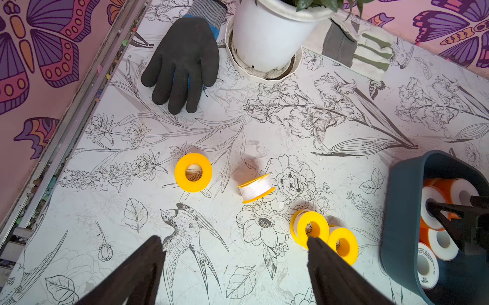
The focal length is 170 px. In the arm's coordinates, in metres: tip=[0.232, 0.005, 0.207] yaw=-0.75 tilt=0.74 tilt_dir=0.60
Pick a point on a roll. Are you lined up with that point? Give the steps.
Roll: pixel (426, 263)
Going straight down, the gripper lands at: (213, 213)
Gap right in the picture: about 0.380 m
Gap up in the picture: about -0.083 m
Picture right, in the arm's axes = (cos(yaw), sin(yaw)) = (cos(-0.75), sin(-0.75)) = (0.732, -0.682)
Picture up, in the arm's axes = (-sin(yaw), cos(yaw)) = (0.682, 0.732)
Move = gap right * picture right + gap up * picture up = 0.380 * (0.732, -0.682) + (-0.083) * (0.682, 0.732) = (0.222, -0.320) m
New position = tip + move = (0.232, 0.005) + (0.222, -0.320) = (0.454, -0.315) m
Distance to move = sqrt(0.222^2 + (-0.320)^2) = 0.389 m
Lined up (within 0.02 m)? 0.389 >= 0.02, so no
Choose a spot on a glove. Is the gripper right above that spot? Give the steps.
Glove: pixel (182, 67)
Going straight down, the gripper lands at: (213, 213)
Gap right in the picture: about -0.063 m
Gap up in the picture: about 0.235 m
Picture right, in the arm's axes = (cos(yaw), sin(yaw)) = (cos(-0.75), sin(-0.75)) = (0.732, -0.682)
Picture up, in the arm's axes = (-sin(yaw), cos(yaw)) = (0.682, 0.732)
Move = gap right * picture right + gap up * picture up = -0.063 * (0.732, -0.682) + 0.235 * (0.682, 0.732) = (0.114, 0.215) m
New position = tip + move = (0.232, 0.005) + (0.114, 0.215) = (0.346, 0.220) m
Distance to move = sqrt(0.114^2 + 0.215^2) = 0.243 m
Lined up (within 0.02 m)? 0.243 >= 0.02, so no
